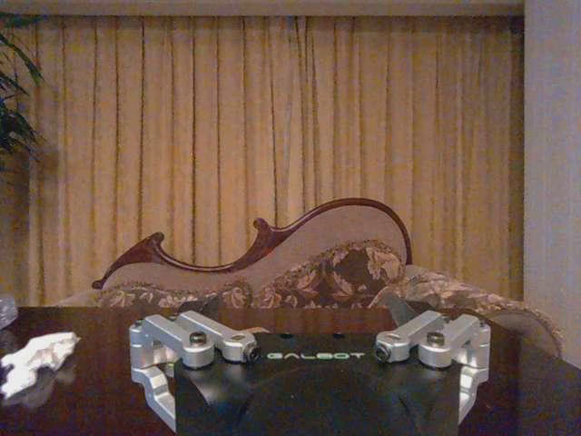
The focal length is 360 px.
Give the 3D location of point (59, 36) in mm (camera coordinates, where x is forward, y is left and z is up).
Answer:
(2402, 1554, 1260)

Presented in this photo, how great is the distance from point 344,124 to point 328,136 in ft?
0.468

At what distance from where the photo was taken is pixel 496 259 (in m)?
2.470

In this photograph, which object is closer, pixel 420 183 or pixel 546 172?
pixel 546 172

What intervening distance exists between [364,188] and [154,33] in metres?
1.795

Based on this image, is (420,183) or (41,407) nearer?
(41,407)

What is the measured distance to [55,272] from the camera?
242.2cm

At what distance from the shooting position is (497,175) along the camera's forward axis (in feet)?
8.067

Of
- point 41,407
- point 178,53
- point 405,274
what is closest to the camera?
point 41,407

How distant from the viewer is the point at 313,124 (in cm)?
244.6

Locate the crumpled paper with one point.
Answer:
(37,354)

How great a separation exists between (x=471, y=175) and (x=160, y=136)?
2167 mm

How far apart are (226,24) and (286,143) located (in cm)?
91.0

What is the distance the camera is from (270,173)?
240.6 centimetres

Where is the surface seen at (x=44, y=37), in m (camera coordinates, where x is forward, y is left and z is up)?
(2.403, 1.654, 1.253)

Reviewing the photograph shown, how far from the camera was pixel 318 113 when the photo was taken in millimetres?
2438

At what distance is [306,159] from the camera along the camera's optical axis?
2.430 metres

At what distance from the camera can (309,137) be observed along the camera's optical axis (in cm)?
243.6
